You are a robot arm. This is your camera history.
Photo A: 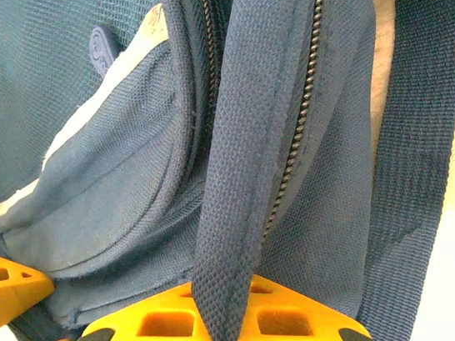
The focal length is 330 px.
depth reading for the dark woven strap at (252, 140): 0.065 meters
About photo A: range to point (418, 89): 0.114 meters
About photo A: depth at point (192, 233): 0.122 meters
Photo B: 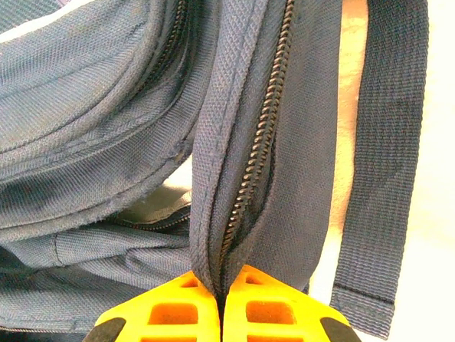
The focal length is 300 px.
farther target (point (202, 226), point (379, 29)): point (379, 29)
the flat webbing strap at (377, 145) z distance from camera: 0.119 meters
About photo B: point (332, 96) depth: 0.111 meters
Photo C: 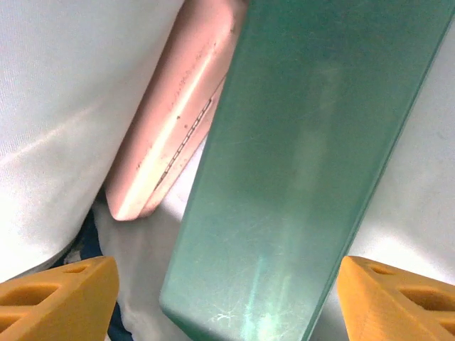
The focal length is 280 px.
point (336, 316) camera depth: 0.145 meters
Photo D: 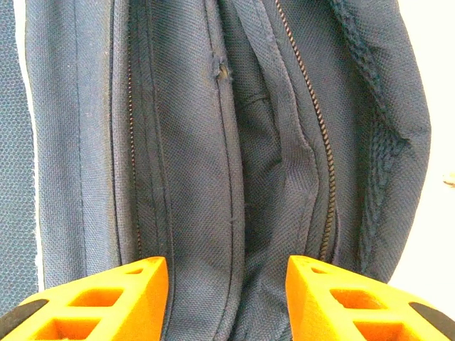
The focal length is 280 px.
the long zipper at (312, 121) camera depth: 0.093 meters
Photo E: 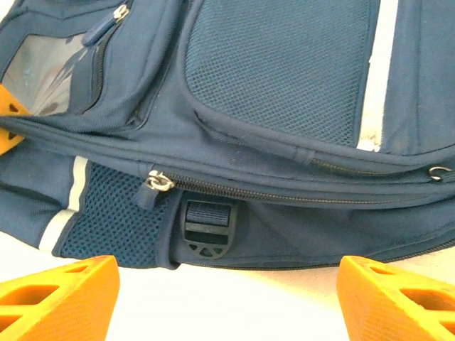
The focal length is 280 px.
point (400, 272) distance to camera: 0.078 meters
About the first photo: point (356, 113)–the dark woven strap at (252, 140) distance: 0.050 meters
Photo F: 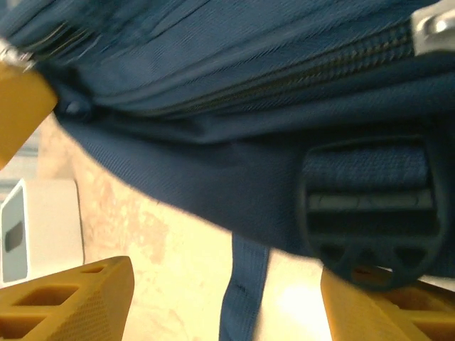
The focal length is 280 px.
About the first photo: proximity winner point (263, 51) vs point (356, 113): point (263, 51)
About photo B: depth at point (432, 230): 0.111 meters
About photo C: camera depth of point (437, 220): 0.123 meters
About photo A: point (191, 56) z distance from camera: 0.105 meters
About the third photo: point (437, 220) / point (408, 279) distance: 0.066 meters
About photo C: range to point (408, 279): 0.074 meters
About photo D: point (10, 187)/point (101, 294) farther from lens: point (10, 187)
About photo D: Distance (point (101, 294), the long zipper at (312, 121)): 0.082 meters
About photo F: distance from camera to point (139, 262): 0.250 meters
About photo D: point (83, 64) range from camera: 0.088 meters
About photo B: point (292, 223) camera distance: 0.106 meters
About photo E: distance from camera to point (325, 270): 0.193 meters
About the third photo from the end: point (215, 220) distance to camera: 0.100 meters
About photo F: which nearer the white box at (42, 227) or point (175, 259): point (175, 259)
